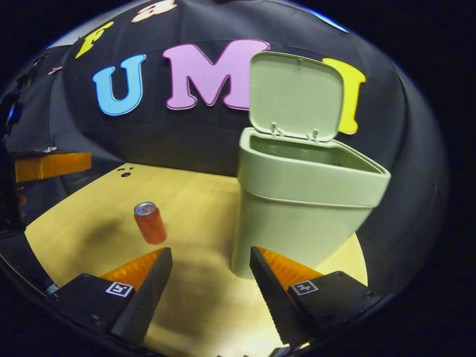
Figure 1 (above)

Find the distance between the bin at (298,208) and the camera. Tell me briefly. It's about 16.1 cm away.
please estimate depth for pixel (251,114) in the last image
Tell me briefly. Roughly 28.8 cm from the viewpoint.
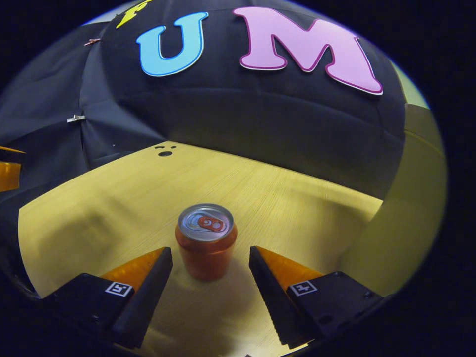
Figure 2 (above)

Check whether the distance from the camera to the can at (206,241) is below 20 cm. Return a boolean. True
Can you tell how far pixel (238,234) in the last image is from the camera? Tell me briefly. Estimated at 26.4 cm.
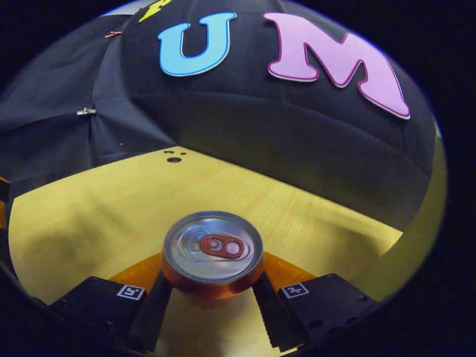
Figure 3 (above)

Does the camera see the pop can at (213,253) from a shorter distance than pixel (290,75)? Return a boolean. True
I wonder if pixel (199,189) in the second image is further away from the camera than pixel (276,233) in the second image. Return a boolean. True
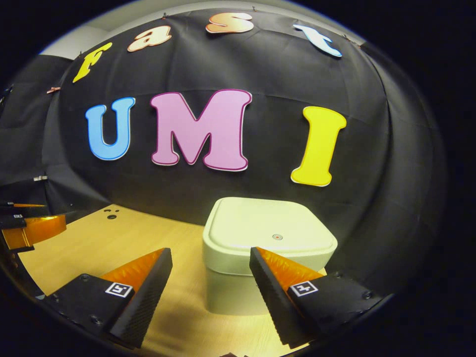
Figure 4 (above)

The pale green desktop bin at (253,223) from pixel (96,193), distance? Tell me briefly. Straight line: 94.1 cm.
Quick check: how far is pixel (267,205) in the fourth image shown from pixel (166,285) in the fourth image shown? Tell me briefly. About 38.0 cm, straight-line.
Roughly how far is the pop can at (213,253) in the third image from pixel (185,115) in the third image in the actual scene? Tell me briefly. About 56.4 cm, straight-line.
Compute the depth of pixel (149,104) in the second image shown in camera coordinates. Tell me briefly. Its depth is about 52.5 cm.
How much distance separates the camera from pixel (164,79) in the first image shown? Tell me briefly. 41.0 cm, roughly.
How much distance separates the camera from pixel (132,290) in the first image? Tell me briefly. I'd estimate 5.1 cm.
